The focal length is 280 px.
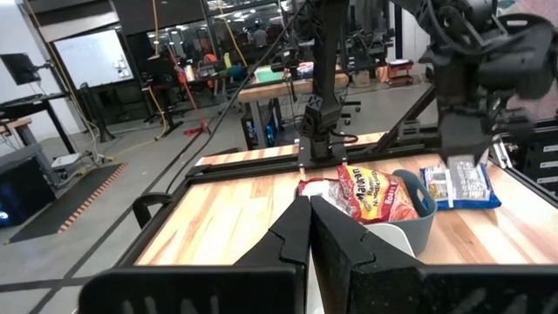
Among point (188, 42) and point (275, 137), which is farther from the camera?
point (188, 42)

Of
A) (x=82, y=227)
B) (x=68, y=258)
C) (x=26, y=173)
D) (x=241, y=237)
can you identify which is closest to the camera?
(x=241, y=237)

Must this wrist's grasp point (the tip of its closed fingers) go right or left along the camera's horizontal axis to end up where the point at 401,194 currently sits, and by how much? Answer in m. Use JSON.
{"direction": "right", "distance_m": 0.167}

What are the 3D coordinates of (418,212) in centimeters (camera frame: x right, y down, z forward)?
(21.0, 8.1, 43.2)

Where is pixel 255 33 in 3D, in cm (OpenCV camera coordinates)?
(-38.1, -179.0, 400.1)

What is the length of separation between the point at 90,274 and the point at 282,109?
2561mm

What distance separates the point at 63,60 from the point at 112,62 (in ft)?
2.324

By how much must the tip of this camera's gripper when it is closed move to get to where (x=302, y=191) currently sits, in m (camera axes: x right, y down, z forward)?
(0.024, 0.035, 0.366)

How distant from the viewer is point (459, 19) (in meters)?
0.354

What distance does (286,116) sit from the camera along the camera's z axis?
3.487 meters

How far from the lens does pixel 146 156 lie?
3.675m

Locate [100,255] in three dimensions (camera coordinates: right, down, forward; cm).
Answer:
(-125.6, 66.3, 193.8)

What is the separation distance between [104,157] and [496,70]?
4.484m

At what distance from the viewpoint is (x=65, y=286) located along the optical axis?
1720 mm

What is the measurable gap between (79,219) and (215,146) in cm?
153.0

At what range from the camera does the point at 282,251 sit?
2.51 inches

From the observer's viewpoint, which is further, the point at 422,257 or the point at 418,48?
the point at 418,48

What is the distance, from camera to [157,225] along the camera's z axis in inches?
24.06

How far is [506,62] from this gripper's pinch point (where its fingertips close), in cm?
37.5

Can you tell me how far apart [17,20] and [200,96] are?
2778 mm

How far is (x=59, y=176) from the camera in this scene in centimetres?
333.5

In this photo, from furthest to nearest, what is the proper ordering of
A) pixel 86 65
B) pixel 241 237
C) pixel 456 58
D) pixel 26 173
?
1. pixel 86 65
2. pixel 26 173
3. pixel 241 237
4. pixel 456 58

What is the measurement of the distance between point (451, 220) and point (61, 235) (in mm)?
2837

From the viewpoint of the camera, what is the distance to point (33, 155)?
9.212 feet

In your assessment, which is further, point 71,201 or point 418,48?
point 418,48

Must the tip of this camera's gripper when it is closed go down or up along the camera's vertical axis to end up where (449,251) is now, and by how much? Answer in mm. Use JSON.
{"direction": "down", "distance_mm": 115}

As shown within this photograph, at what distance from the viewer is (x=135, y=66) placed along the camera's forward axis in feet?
13.563
